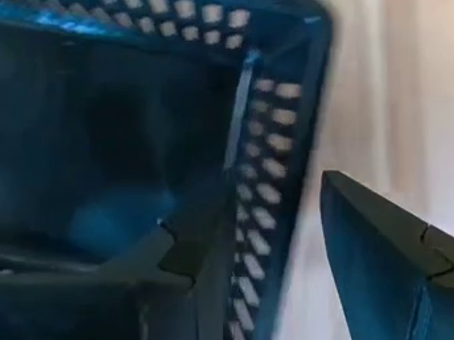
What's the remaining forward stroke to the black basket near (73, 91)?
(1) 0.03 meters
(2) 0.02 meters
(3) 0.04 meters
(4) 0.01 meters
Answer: (3) 0.04 meters
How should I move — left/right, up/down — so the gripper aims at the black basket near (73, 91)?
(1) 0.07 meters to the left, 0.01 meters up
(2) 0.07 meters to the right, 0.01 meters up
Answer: (1) 0.07 meters to the left, 0.01 meters up
